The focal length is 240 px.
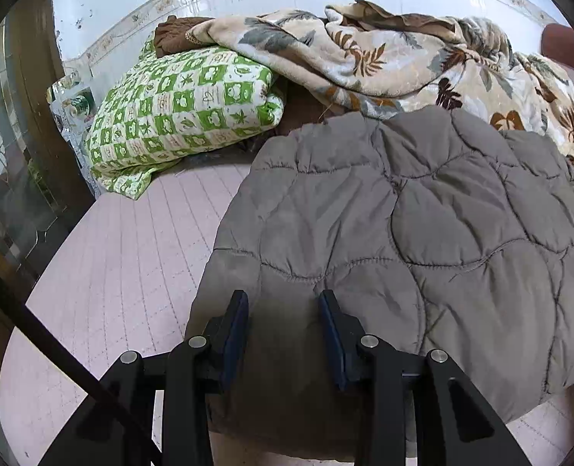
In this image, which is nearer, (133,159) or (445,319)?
(445,319)

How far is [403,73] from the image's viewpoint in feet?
0.991

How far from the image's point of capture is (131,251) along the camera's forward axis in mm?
307

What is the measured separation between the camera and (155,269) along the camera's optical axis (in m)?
0.271

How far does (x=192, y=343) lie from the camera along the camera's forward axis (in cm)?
6.8

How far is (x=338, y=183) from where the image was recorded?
0.174 metres

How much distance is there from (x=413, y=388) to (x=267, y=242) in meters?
0.124

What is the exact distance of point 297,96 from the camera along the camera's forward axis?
373 millimetres

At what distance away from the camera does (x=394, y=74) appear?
308 mm

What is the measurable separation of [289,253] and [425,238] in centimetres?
8.4

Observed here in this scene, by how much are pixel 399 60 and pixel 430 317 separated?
43.7 cm

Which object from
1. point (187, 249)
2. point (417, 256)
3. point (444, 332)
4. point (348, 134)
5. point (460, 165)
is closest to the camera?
point (444, 332)

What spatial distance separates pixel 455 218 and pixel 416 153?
8.1cm

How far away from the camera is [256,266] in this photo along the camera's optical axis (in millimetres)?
150

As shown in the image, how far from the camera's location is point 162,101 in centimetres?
31.6

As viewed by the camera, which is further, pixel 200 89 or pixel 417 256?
pixel 200 89

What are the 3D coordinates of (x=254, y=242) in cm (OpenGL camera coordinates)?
(-2.3, -0.7, -16.4)

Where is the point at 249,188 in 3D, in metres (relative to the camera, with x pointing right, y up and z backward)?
(-0.033, 0.039, -0.205)

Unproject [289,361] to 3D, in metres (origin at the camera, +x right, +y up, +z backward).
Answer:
(0.001, -0.062, -0.102)

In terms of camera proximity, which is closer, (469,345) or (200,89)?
(469,345)

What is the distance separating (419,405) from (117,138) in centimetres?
56.0

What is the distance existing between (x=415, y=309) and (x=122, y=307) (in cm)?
30.0

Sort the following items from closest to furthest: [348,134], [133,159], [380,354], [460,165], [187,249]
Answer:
[380,354], [460,165], [348,134], [187,249], [133,159]
